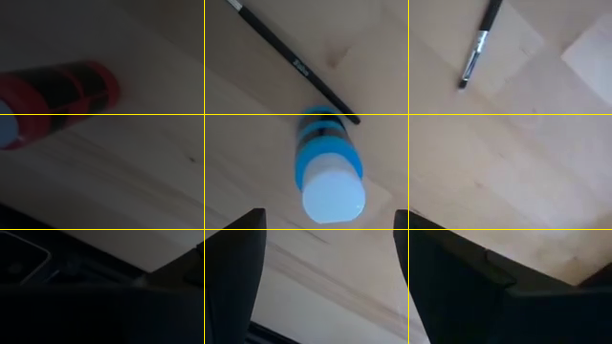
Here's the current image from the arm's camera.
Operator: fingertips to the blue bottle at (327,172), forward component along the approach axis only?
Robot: Approximately 2.3cm.
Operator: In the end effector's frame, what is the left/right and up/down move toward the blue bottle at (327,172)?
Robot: 0.1cm to the left and 1.0cm up to line up with the blue bottle at (327,172).
